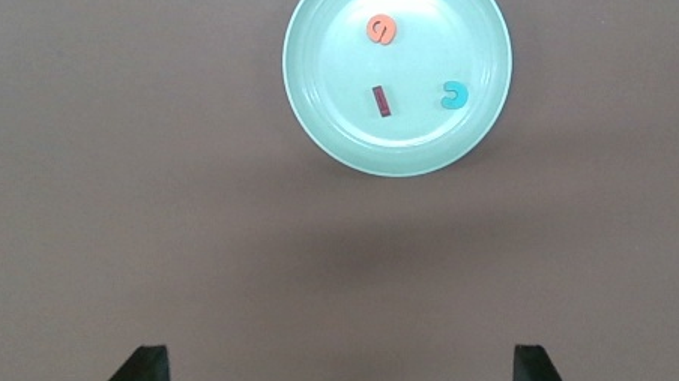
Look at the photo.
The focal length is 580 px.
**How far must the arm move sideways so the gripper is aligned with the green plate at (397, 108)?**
Right by 0.025 m

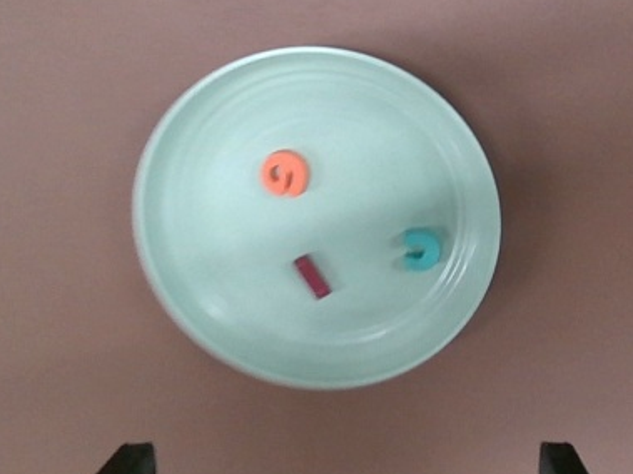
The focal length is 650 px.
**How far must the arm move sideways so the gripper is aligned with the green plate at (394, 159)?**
Right by 0.012 m

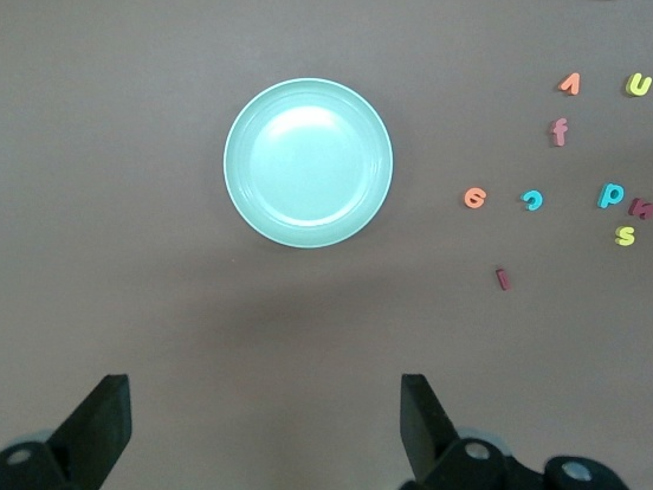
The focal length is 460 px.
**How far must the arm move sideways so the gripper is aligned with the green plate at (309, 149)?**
Right by 0.026 m

